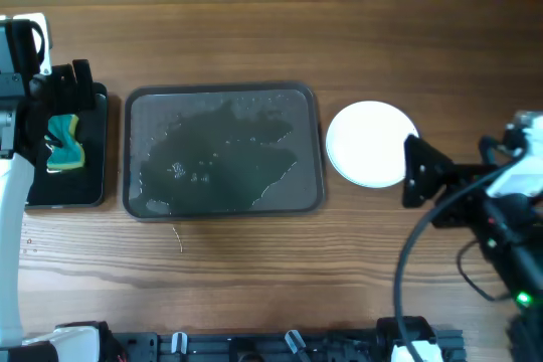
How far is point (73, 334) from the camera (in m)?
0.61
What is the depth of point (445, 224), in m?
0.46
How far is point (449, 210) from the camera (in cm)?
44.6
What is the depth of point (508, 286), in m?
0.40
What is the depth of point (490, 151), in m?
0.52
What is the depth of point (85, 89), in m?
0.64
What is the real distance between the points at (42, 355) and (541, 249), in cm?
44.6
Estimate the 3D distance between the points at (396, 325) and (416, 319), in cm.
3.8
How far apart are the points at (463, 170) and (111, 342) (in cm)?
55.4
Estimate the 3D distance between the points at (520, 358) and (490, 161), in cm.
23.5
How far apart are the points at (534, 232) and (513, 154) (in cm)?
14.7
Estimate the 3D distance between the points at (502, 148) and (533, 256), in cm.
15.7
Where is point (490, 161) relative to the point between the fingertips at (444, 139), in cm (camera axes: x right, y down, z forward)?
5.0, 2.5, -0.1
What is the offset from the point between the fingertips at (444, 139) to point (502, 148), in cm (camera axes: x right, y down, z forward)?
5.4, 1.1, -1.8
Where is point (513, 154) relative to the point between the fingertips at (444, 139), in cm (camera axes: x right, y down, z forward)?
5.8, 1.9, -3.1
